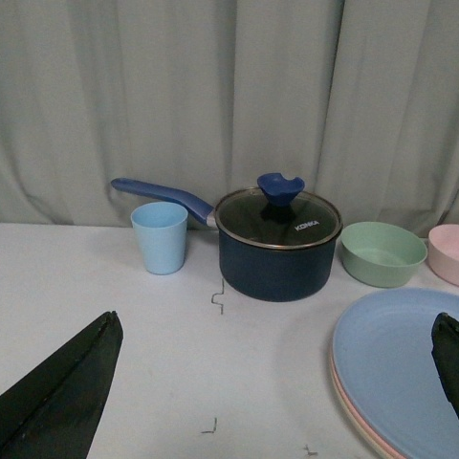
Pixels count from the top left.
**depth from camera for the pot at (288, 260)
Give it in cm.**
45.7 centimetres

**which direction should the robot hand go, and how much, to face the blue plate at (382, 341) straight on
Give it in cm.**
right: 15.8 centimetres and down: 24.9 centimetres

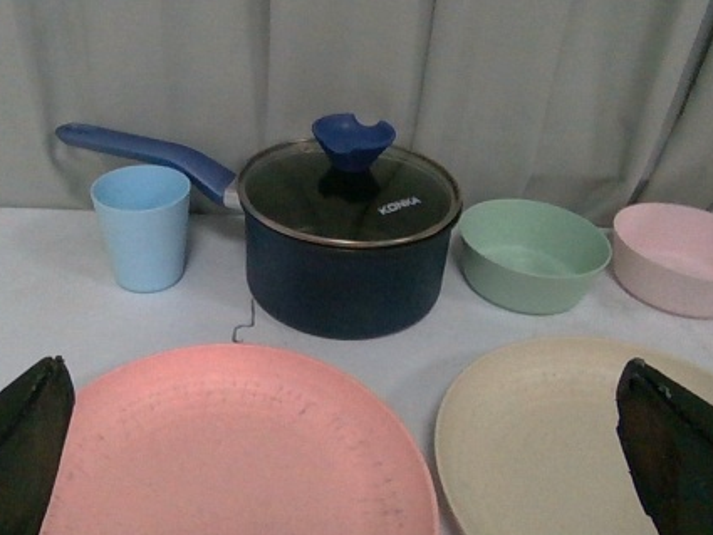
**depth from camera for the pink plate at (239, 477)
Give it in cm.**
39.1 centimetres

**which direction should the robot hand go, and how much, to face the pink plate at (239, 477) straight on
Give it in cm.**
left: 2.6 centimetres and down: 25.5 centimetres

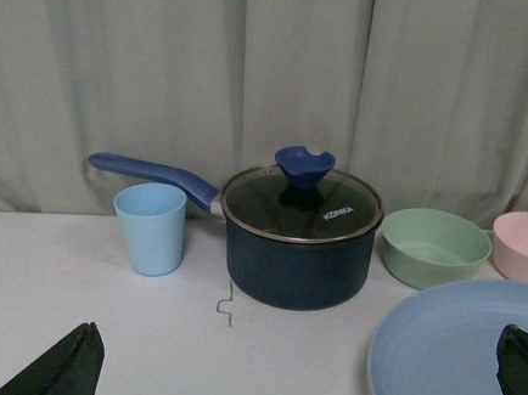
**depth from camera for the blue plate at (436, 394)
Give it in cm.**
39.6 centimetres

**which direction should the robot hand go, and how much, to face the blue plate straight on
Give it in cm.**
right: 14.8 centimetres and down: 24.9 centimetres

